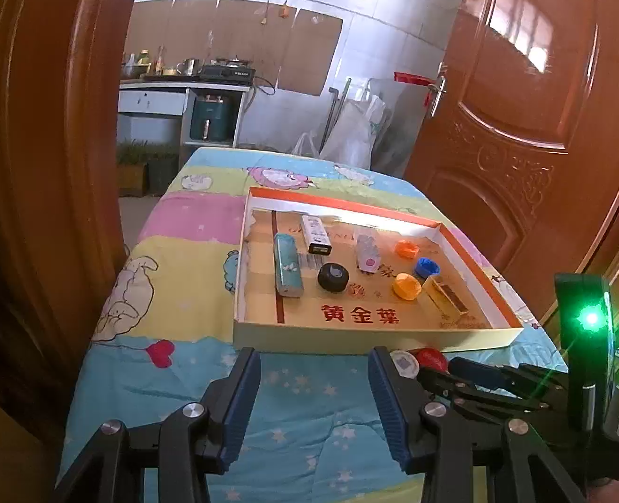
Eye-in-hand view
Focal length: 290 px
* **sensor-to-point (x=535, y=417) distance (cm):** 10
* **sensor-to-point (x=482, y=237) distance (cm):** 75
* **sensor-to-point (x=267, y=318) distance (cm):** 23
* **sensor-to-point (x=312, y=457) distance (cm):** 14
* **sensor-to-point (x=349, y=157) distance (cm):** 151
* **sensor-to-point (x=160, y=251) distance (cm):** 26
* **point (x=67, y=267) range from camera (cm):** 15
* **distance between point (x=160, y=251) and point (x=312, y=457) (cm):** 23
